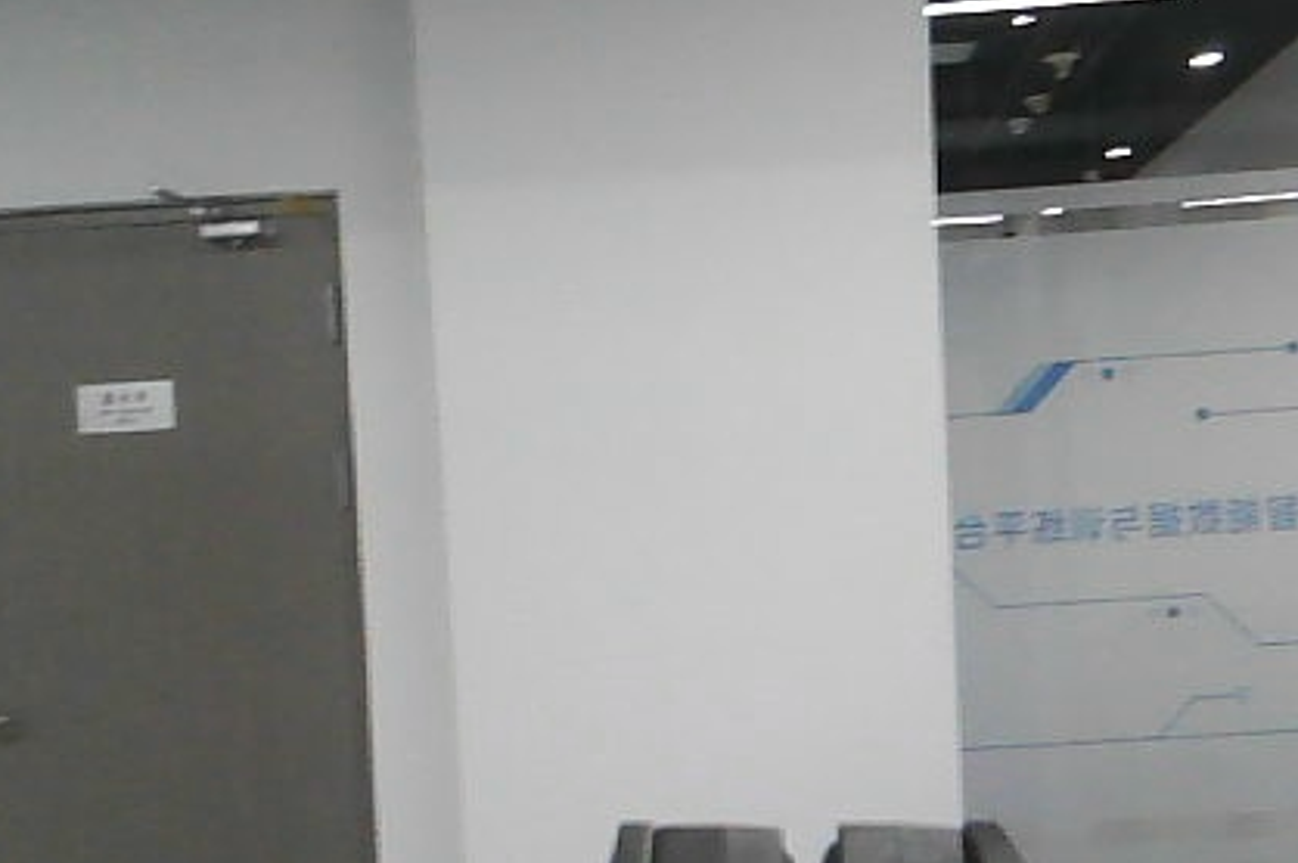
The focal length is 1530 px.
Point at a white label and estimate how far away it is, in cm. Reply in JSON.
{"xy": [125, 402], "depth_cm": 350.1}
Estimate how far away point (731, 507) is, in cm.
324.5
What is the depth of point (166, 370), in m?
3.498
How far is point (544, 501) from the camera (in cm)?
325.9
